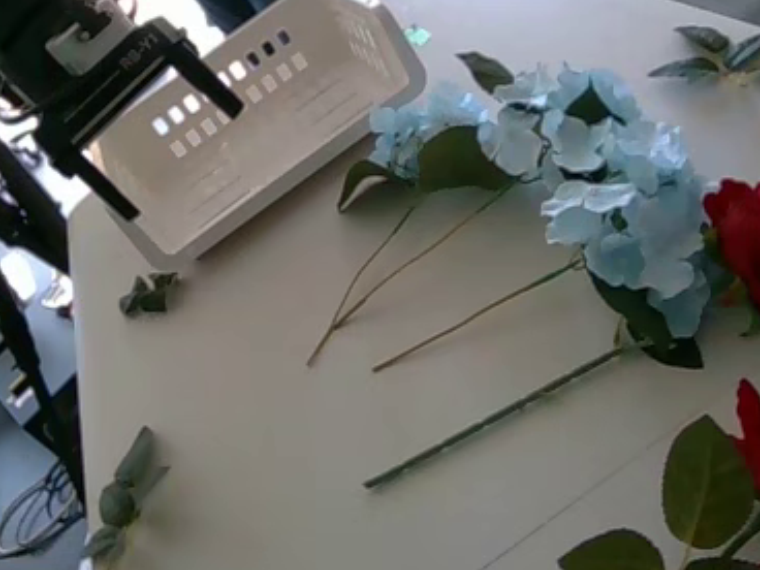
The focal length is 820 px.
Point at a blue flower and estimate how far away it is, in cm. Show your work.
Location: (515, 143)
Edges: (511, 108), (511, 174)
Apparent size = 174 - 108 = 66 px
Physical size ≈ 5.1 cm
Depth = focal length * physical size / apparent size = 820 * 5.1 / 66 = 63.4 cm
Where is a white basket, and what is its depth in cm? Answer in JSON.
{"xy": [308, 75], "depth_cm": 109.6}
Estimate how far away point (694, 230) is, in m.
0.512
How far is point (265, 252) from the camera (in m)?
0.852
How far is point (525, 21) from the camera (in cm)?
93.7
